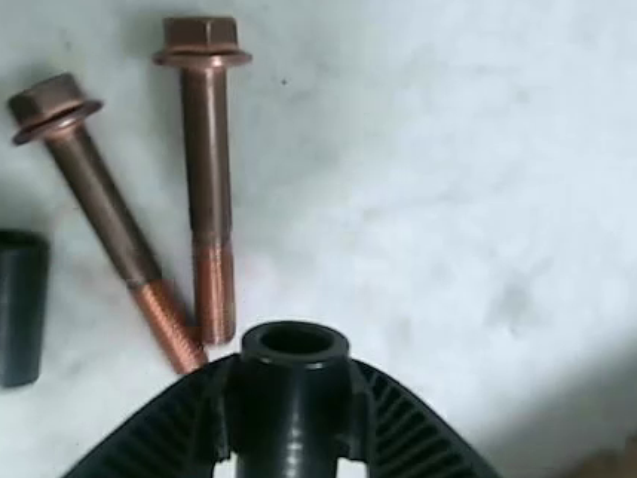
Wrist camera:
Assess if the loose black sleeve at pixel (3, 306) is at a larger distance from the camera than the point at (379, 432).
yes
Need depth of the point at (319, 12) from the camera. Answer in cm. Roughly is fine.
~15 centimeters
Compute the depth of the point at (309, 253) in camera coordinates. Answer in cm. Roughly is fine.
~16 centimeters
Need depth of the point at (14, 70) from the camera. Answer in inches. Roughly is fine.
~6 inches
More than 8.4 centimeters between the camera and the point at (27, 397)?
yes
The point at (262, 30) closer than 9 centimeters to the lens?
no
